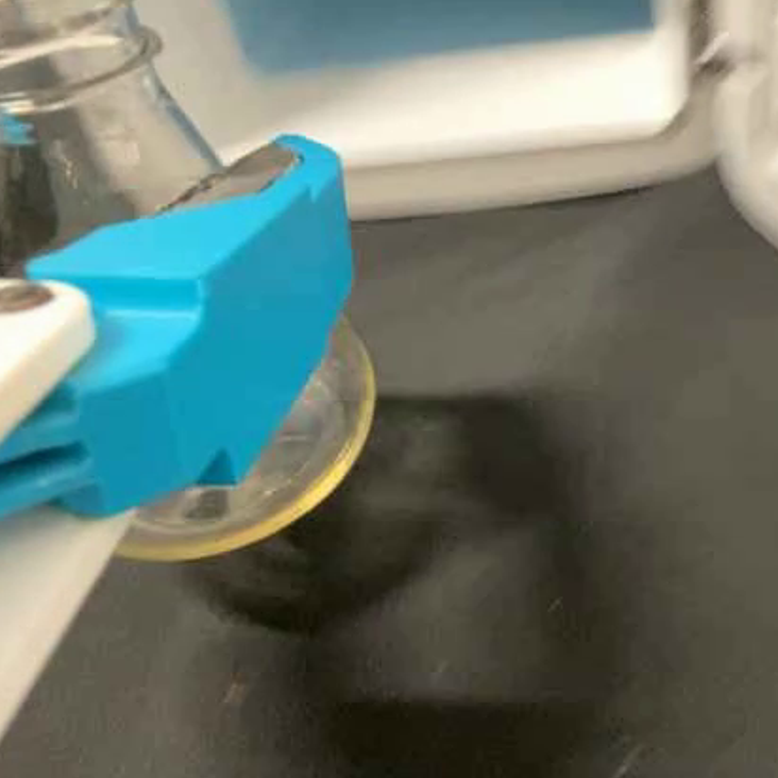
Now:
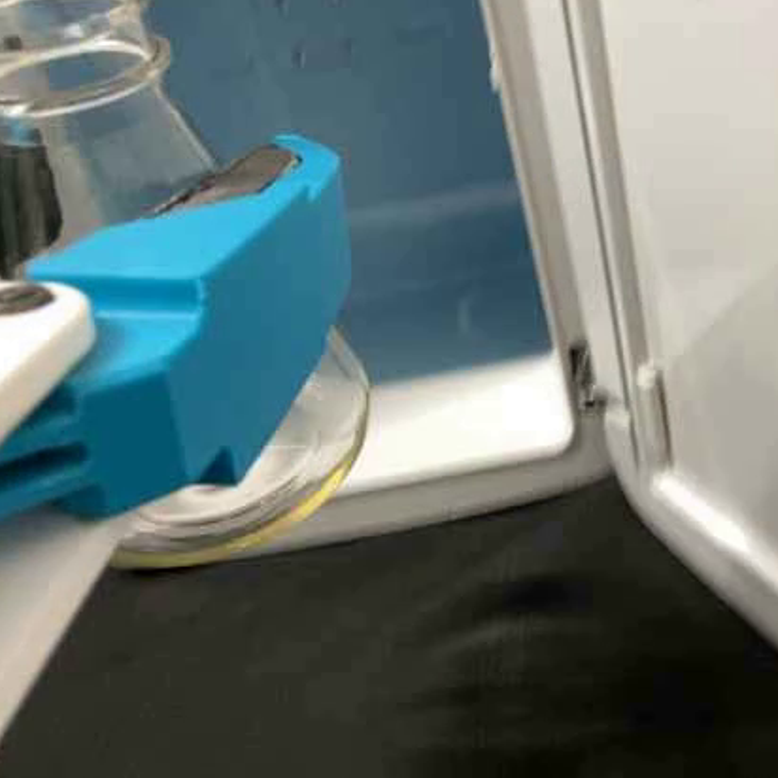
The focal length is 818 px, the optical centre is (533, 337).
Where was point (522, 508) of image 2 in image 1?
[605, 195]
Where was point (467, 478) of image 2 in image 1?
[548, 156]
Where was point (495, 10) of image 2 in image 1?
out of view
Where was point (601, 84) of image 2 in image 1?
out of view
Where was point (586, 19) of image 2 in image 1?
out of view
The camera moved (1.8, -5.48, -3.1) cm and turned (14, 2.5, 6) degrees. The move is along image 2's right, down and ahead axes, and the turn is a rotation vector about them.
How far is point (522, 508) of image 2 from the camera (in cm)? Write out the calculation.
Match in image 1: (605, 195)
Lens distortion: small
With the camera's turn undone = (605, 195) rotated by (-14, -2.5, -6) degrees = (564, 391)
Disparity in y = 391 - 508 = -117 px
Pixels from centre = 391 - 337 = 54 px
Depth = (focal length * move down - pixels from centre * move ahead) / disparity = (818 * (-5.48) - 54 * (-3.1)) / (-117) = (-4482.64 - (-167.4)) / (-117) = -4315.24 / (-117) = 36.9 cm
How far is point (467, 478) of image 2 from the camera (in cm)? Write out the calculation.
Match in image 1: (548, 156)
Lens distortion: small
With the camera's turn undone = (548, 156) rotated by (-14, -2.5, -6) degrees = (504, 360)
Disparity in y = 360 - 478 = -118 px
Pixels from centre = 360 - 337 = 23 px
Depth = (focal length * move down - pixels from centre * move ahead) / disparity = (818 * (-5.48) - 23 * (-3.1)) / (-118) = (-4482.64 - (-71.3)) / (-118) = -4411.34 / (-118) = 37.4 cm
